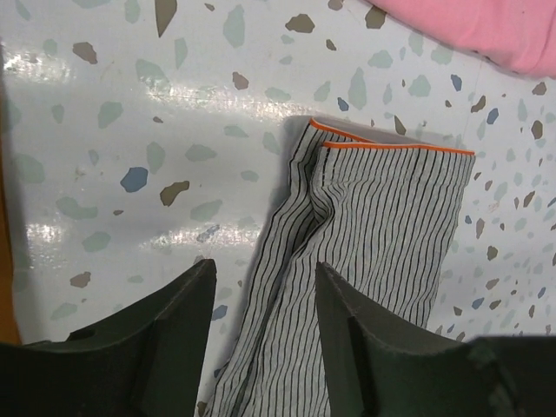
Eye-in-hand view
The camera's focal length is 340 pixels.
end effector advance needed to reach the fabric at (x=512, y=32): 0.191 meters.
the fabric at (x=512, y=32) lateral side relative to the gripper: Right.
